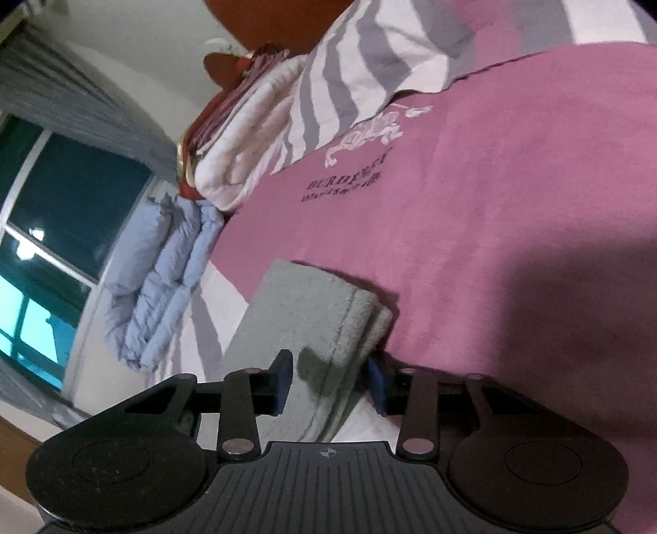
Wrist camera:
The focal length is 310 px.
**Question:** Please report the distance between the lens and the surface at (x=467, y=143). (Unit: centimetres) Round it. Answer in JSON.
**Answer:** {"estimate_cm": 16}

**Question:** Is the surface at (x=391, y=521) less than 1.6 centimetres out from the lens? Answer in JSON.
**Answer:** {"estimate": false}

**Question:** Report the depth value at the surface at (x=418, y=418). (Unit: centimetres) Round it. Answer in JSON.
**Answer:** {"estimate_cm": 7}

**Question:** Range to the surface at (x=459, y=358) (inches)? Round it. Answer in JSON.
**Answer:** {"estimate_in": 4}

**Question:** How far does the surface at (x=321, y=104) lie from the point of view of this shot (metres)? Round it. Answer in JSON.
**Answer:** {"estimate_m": 0.41}

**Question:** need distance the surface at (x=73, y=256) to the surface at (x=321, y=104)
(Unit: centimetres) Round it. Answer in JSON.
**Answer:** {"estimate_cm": 175}

